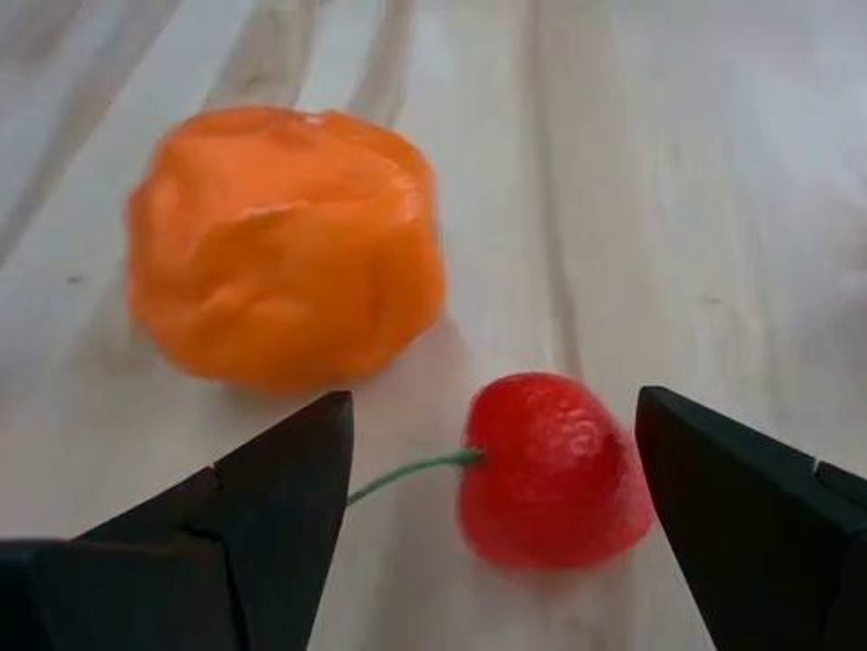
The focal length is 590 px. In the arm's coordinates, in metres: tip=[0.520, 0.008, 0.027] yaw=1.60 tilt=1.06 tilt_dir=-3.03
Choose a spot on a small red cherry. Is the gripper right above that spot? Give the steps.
Small red cherry: at (550, 474)
Where the gripper would land: (510, 437)
Gap right in the image ≈ 0.007 m
Gap up in the image ≈ -0.007 m
Image right, in the arm's axes = (cos(yaw), sin(yaw)) = (cos(1.60), sin(1.60)) = (-0.029, 1.000)
Image up, in the arm's axes = (-sin(yaw), cos(yaw)) = (-1.000, -0.029)
Move = gap right × image right + gap up × image up = 0.007 × (-0.029, 1.000) + (-0.007) × (-1.000, -0.029) = (0.007, 0.007) m
New position = tip + move = (0.520, 0.008) + (0.007, 0.007) = (0.527, 0.015) m
Length of the move = √(0.007² + 0.007²) = 0.010 m
Lined up (within 0.02 m)? 0.010 < 0.02, so yes
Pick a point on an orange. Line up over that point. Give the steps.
Orange: at (284, 245)
Where the gripper would land: (510, 437)
Gap right in the image ≈ -0.040 m
Gap up in the image ≈ 0.029 m
Image right, in the arm's axes = (cos(yaw), sin(yaw)) = (cos(1.60), sin(1.60)) = (-0.029, 1.000)
Image up, in the arm's axes = (-sin(yaw), cos(yaw)) = (-1.000, -0.029)
Move = gap right × image right + gap up × image up = -0.040 × (-0.029, 1.000) + 0.029 × (-1.000, -0.029) = (-0.028, -0.041) m
New position = tip + move = (0.520, 0.008) + (-0.028, -0.041) = (0.492, -0.033) m
Length of the move = √((-0.028)² + (-0.041)²) = 0.050 m
Lined up already (within 0.02 m)? 0.050 ≥ 0.02, so no
